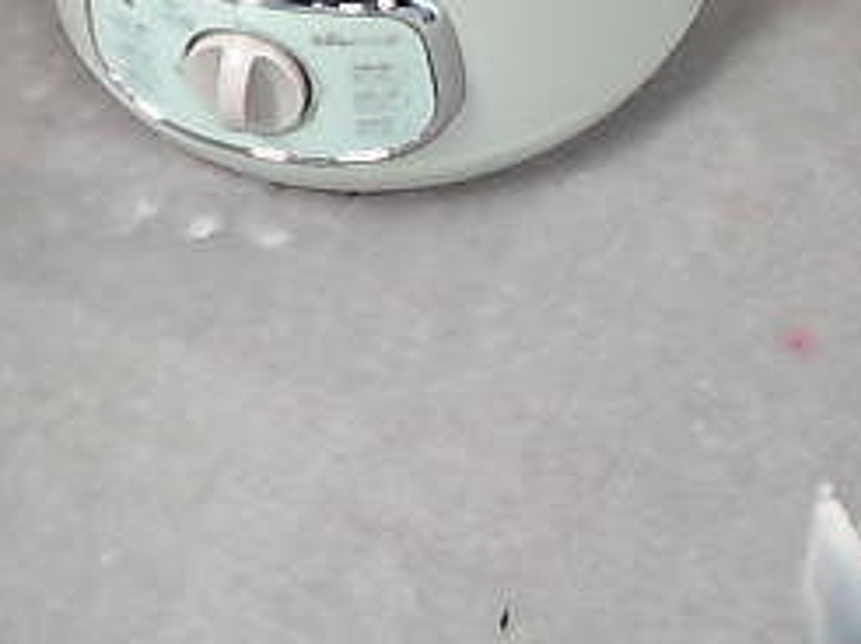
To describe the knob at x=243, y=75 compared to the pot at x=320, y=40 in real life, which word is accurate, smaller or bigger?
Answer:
Smaller.
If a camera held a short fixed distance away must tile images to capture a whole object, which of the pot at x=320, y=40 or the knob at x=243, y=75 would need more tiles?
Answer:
The pot.
